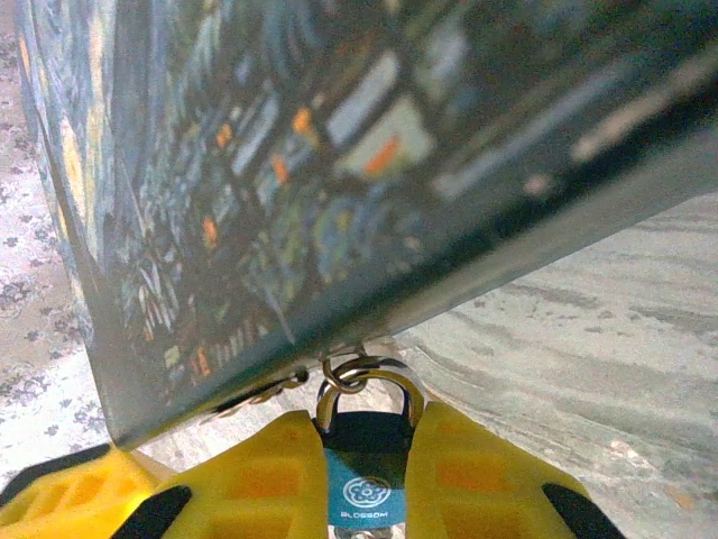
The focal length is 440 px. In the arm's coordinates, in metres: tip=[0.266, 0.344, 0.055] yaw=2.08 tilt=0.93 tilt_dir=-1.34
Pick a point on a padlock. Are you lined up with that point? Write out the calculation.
Padlock: at (365, 494)
Where the gripper would land, going straight down: (365, 436)
Gap right in the picture ~ 0.003 m
Gap up in the picture ~ -0.011 m
Picture right, in the arm's axes = (cos(yaw), sin(yaw)) = (cos(2.08), sin(2.08)) = (-0.487, 0.873)
Picture up, in the arm's axes = (-sin(yaw), cos(yaw)) = (-0.873, -0.487)
Move = gap right * picture right + gap up * picture up = 0.003 * (-0.487, 0.873) + (-0.011) * (-0.873, -0.487) = (0.008, 0.008) m
New position = tip + move = (0.266, 0.344) + (0.008, 0.008) = (0.274, 0.352) m
Distance to move = sqrt(0.008**2 + 0.008**2) = 0.011 m
Lined up (within 0.02 m)? 0.011 < 0.02, so yes
